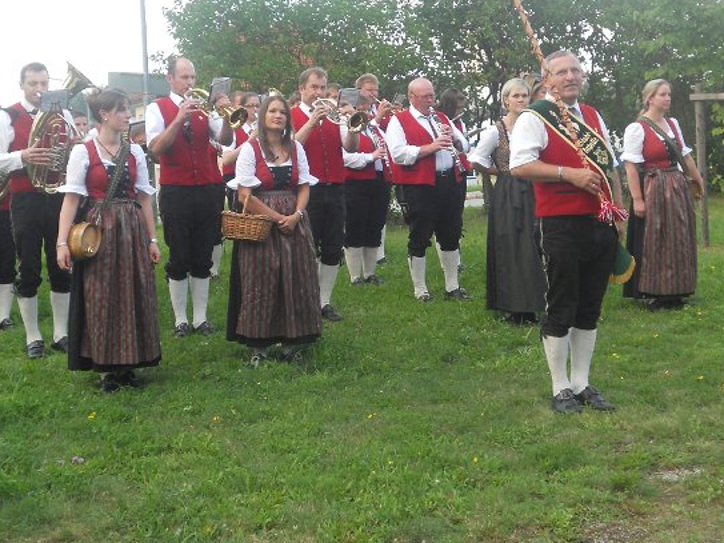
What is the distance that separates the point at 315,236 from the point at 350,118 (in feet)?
3.59

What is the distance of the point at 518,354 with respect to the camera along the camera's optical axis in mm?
7405

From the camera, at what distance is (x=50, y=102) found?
7651 millimetres

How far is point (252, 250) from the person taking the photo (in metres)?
7.10

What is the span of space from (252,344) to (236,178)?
1.11 m

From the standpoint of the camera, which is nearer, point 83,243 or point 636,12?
point 83,243

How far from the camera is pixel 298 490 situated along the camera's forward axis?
4851mm

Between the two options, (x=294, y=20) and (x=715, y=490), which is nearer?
(x=715, y=490)

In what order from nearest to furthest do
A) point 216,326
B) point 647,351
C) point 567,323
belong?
point 567,323 → point 647,351 → point 216,326

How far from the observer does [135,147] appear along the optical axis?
711 cm

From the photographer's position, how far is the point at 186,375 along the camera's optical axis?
7.22m

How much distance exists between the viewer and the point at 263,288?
7124mm

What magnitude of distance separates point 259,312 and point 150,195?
107 cm

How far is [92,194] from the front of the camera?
6.84 m

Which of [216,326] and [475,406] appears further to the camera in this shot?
[216,326]

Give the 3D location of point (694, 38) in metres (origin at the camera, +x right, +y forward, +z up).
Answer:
(5.55, 17.63, 3.90)

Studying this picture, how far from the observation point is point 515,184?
847 cm

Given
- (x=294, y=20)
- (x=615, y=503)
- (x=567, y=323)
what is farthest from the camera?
(x=294, y=20)

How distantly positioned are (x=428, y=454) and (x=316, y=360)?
219 centimetres

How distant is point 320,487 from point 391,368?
7.84 ft

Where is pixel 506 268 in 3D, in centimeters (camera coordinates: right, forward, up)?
(114, 848, 2)

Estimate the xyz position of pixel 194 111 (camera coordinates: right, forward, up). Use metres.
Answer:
(-1.22, 7.82, 1.16)

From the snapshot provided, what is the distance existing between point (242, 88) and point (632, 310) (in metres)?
8.29
